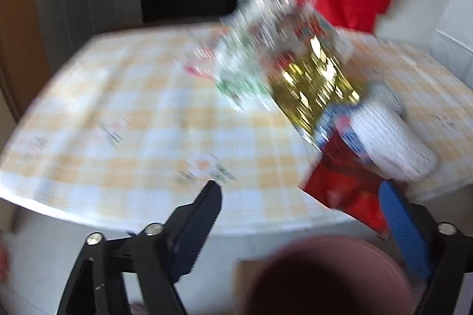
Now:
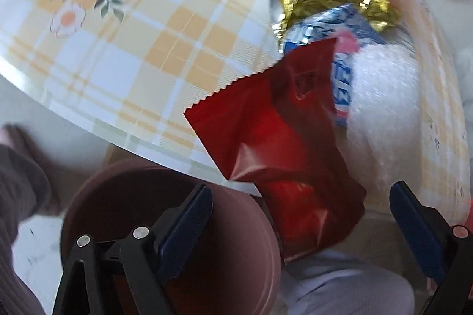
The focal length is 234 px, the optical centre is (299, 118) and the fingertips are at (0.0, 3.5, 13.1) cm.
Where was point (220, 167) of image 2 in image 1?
[324, 206]
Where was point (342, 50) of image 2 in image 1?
[343, 126]
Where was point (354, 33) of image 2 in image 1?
[343, 113]
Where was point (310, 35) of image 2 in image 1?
[324, 131]
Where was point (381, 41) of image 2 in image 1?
[359, 106]
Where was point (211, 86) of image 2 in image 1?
[297, 182]
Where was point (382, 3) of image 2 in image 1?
[346, 83]
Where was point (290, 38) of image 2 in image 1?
[317, 139]
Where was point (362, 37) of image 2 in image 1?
[348, 111]
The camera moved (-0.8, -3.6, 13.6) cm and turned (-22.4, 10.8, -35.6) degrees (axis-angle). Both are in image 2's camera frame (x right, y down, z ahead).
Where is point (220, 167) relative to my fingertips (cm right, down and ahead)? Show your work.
Match in image 1: (324, 206)
Lens distortion: too large to triangulate
Depth ≈ 10.1 cm
Right of the camera ≈ -3.6 cm
Down from the camera ≈ 2.2 cm
From the fingertips = (right, down, depth) - fingertips = (-3.6, 2.2, 10.1) - (0.0, 3.5, 13.1) = (-3.6, -1.3, -3.0) cm
Would the fingertips close on that exact spot? no
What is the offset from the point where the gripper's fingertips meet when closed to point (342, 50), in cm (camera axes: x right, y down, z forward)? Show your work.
Match in image 1: (343, 126)
Lens distortion: small
Corrected for the turn = (343, 126) rotated by (22.4, -10.8, 35.6) degrees = (317, 49)
Disparity in x = 317 - 342 = -25 px
Pixels from centre = 317 - 299 = 18 px
Depth = (focal length * move right - pixels from centre * move ahead) / disparity = (234 * (-0.8) - 18 * 13.6) / (-25) = (-187.2 - 244.8) / (-25) = -432 / (-25) = 17.3 cm
Right of the camera ≈ 3.3 cm
Down from the camera ≈ -5.2 cm
From the fingertips = (right, down, depth) - fingertips = (3.3, -5.2, 17.3) - (0.0, 3.5, 13.1) = (3.3, -8.7, 4.2) cm
Would the fingertips close on that exact spot? no
